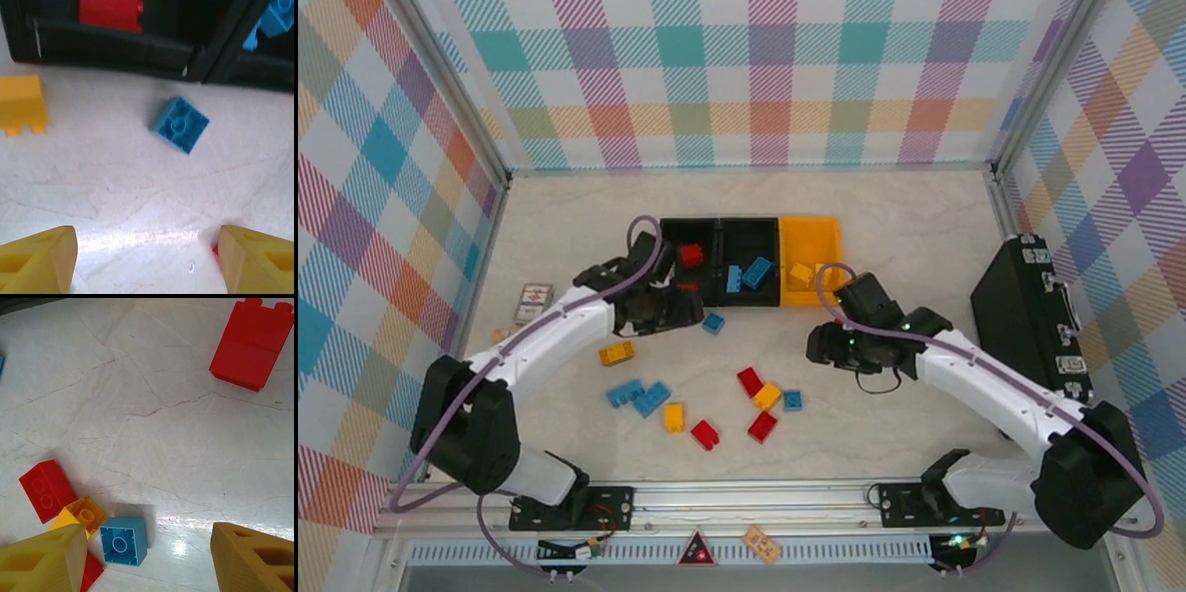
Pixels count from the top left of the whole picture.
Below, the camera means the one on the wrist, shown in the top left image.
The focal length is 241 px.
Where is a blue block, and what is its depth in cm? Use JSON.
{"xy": [179, 124], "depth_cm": 18.8}
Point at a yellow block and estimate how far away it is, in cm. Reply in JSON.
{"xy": [13, 104], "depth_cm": 13.6}
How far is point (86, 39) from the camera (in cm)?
13.2
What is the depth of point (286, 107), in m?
0.230
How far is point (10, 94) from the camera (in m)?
0.134
